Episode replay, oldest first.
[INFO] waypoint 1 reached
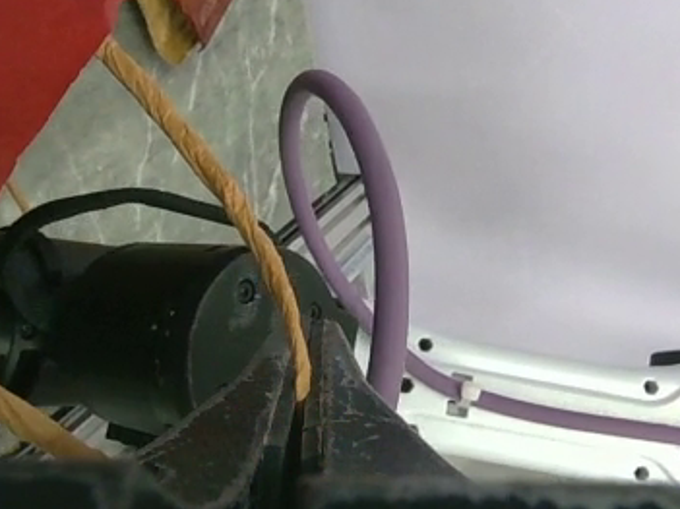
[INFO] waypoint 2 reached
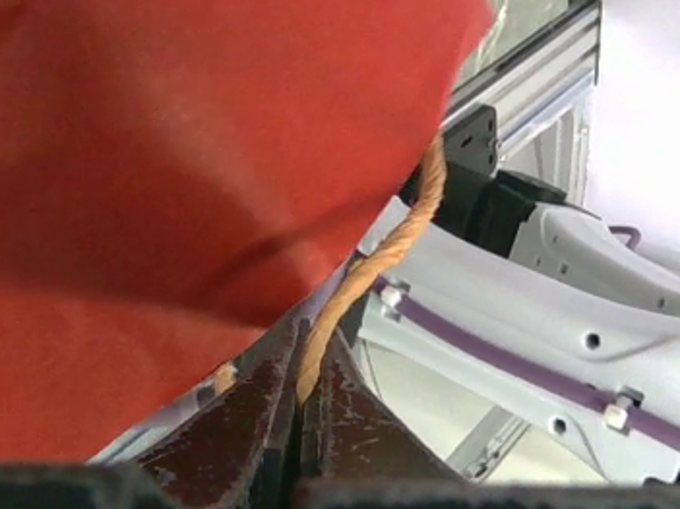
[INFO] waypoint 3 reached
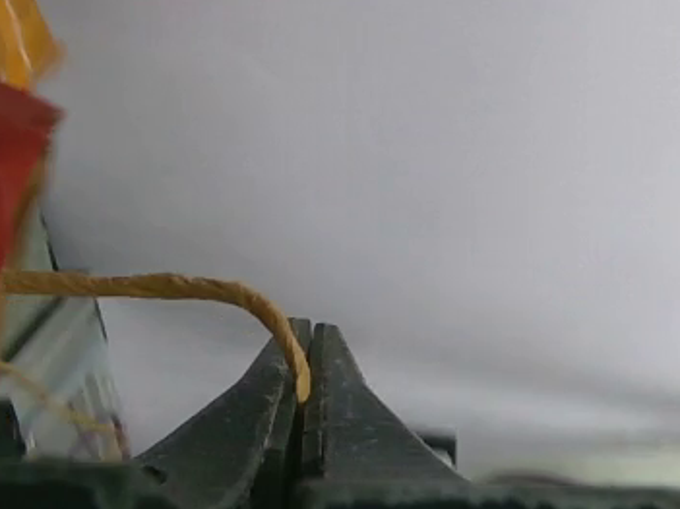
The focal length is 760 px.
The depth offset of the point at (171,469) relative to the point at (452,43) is -23.3 in.
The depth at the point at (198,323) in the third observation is 33.8 in.
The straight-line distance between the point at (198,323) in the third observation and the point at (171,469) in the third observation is 31.3 in.
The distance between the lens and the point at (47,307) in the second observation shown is 5.6 in.
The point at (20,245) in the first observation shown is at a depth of 8.9 in.
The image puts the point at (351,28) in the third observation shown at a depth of 26.6 in.
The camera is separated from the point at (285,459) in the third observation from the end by 3.4 in.
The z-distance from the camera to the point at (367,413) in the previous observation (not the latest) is 3.9 in.
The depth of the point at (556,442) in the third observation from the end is 11.9 in.
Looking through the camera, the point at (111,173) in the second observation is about 5.6 in away.
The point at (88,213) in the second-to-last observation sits 5.6 in from the camera.
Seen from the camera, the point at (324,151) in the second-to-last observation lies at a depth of 6.6 in.
